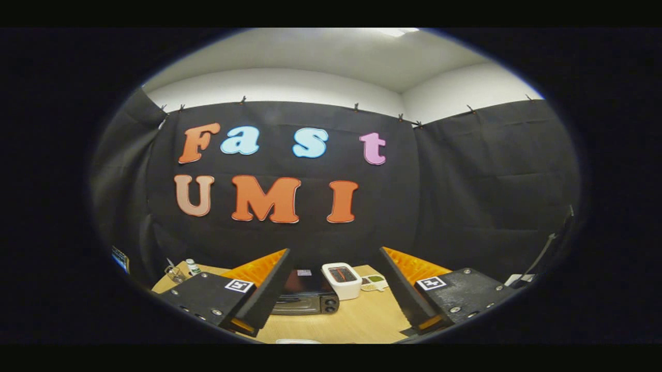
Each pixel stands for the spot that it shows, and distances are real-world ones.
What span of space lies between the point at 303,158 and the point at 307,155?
33 mm

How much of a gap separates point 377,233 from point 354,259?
0.884 feet

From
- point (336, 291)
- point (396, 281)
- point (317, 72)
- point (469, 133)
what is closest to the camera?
point (396, 281)

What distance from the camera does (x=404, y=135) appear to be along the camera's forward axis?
1244 mm

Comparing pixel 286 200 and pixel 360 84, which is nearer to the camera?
pixel 286 200

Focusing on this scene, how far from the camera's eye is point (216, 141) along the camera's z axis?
0.861 meters

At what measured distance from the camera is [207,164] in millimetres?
848

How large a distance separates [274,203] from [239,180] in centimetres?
28.0

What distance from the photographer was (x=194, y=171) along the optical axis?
818mm

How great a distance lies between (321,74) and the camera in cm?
151.6

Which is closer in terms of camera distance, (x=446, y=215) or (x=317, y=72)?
(x=446, y=215)

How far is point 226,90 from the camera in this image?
1164mm

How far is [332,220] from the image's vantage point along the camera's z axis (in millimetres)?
1059

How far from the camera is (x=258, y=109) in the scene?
3.069 ft

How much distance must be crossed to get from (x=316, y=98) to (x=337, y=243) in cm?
157.0

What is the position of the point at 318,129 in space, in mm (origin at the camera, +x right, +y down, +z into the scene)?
(-107, -480, 1045)

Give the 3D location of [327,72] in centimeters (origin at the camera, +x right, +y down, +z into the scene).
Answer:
(-8.5, -173.9, 157.7)

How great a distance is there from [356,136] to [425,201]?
2.596ft

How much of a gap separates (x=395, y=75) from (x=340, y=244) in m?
2.271

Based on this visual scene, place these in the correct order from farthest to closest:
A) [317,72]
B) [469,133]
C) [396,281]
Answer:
[317,72]
[469,133]
[396,281]

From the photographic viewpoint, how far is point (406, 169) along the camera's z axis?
1.218m

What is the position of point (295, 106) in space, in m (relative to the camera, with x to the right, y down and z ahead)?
(-0.270, -0.692, 1.005)

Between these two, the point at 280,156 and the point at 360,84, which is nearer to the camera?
the point at 280,156
